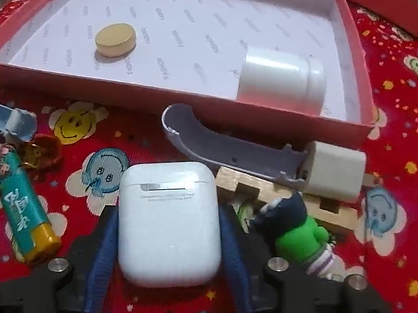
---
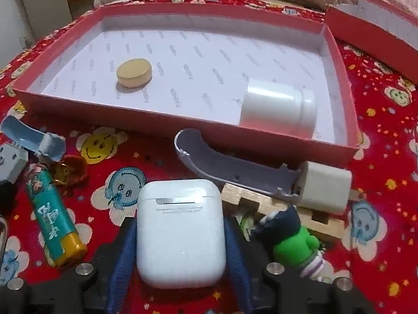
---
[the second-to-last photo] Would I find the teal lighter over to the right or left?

Left.

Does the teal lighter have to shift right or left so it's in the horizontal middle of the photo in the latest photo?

Right.

